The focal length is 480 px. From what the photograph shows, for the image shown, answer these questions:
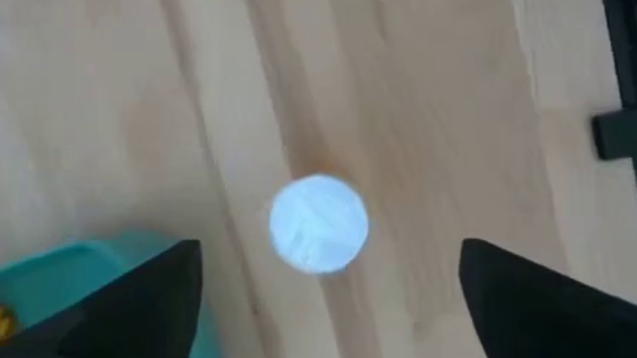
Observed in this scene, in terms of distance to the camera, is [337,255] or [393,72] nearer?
[337,255]

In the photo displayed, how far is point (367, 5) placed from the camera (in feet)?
0.87

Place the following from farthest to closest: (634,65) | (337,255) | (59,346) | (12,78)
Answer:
(12,78), (634,65), (337,255), (59,346)

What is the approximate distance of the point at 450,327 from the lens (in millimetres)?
286

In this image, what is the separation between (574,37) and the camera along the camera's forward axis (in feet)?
0.85

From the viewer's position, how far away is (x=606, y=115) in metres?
0.26

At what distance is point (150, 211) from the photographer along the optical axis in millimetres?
288

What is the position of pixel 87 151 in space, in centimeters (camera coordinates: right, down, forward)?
(-14.3, -1.7, 28.5)

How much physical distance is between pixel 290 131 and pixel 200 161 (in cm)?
5.7

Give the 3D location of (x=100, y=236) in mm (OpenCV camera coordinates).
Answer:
(-138, 36, 292)

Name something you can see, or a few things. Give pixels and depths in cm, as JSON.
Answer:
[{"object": "loose bottle", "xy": [319, 223], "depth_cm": 21.6}]

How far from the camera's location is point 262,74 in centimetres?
27.3

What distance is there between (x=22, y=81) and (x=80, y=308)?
269mm

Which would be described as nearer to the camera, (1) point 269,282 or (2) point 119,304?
(2) point 119,304

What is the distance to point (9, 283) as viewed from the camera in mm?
299

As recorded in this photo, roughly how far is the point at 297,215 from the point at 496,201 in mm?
124

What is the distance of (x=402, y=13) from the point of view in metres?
0.26

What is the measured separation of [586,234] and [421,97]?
0.393 feet
